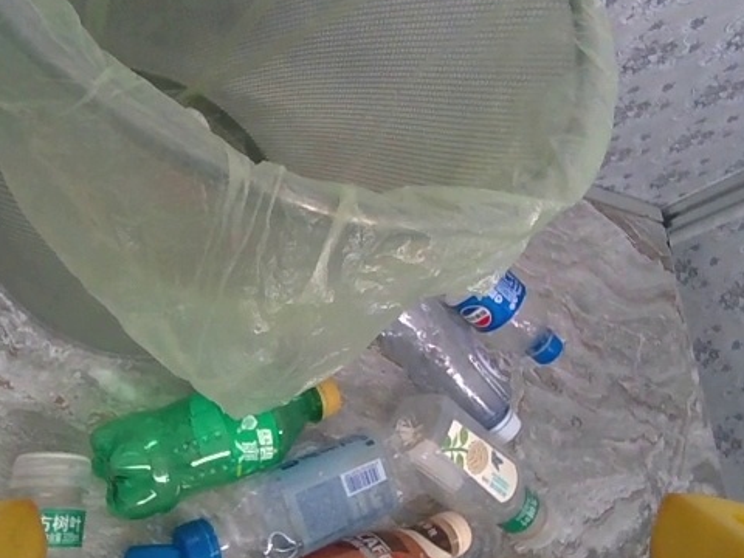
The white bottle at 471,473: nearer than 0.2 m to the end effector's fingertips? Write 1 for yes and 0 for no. 0
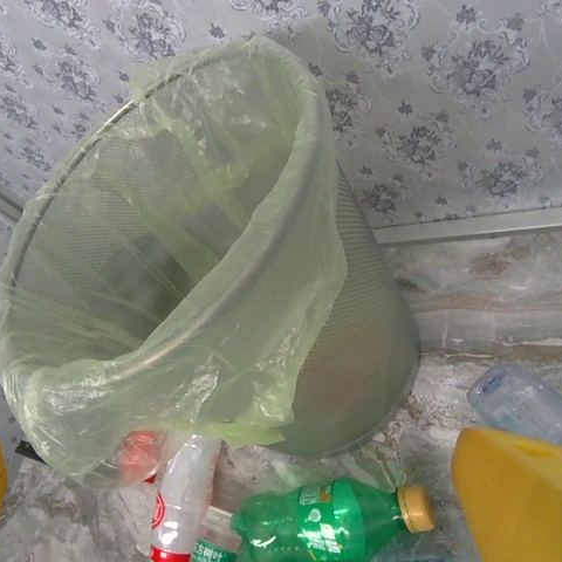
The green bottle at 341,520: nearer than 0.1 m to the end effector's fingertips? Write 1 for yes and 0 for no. 0
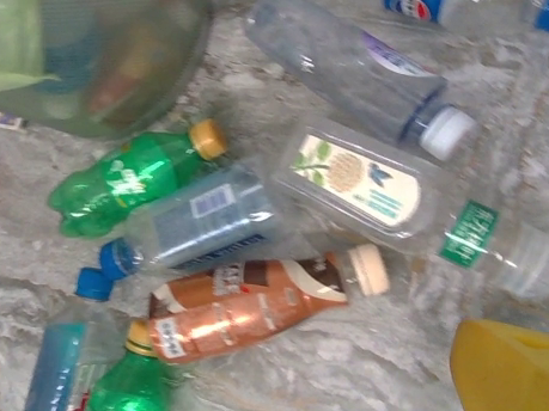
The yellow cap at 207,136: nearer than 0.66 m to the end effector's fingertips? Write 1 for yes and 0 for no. 1
